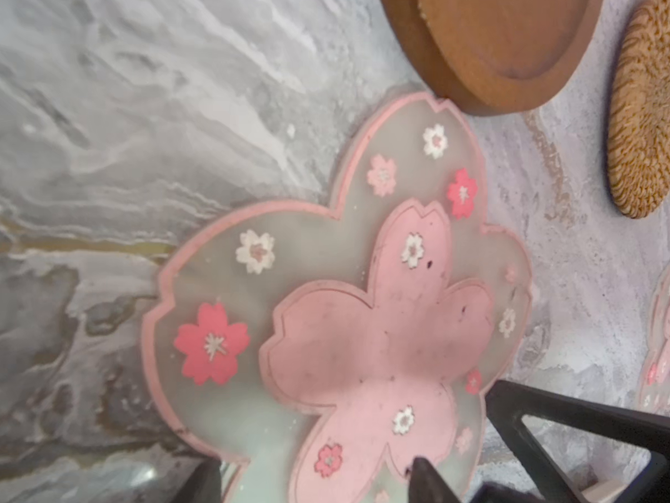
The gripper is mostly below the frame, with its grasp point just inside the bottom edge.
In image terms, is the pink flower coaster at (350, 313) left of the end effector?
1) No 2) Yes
1) No
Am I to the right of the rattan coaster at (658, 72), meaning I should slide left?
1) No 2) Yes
1) No
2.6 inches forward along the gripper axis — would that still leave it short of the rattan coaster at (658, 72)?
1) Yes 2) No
1) Yes
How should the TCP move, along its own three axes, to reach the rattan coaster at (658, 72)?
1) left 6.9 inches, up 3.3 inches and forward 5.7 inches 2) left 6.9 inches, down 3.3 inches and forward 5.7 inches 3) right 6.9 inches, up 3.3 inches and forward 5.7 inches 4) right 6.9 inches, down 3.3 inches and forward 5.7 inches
3) right 6.9 inches, up 3.3 inches and forward 5.7 inches
